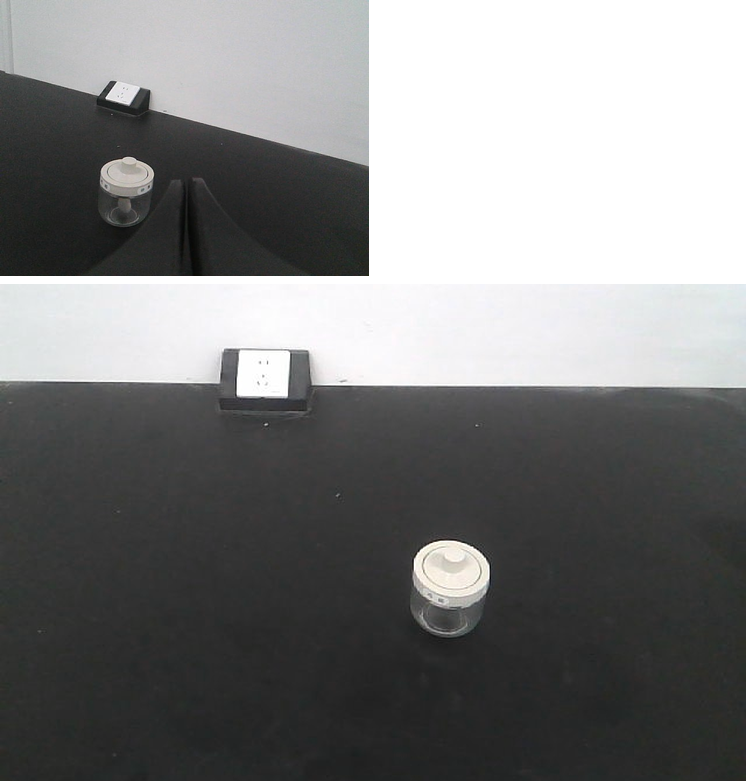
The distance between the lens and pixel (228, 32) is 32.1 inches.
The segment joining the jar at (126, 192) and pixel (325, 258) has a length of 12.9 inches.
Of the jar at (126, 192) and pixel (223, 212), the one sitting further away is the jar at (126, 192).
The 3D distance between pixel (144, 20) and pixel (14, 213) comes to 25.8 inches.
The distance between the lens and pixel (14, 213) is 17.3 inches.
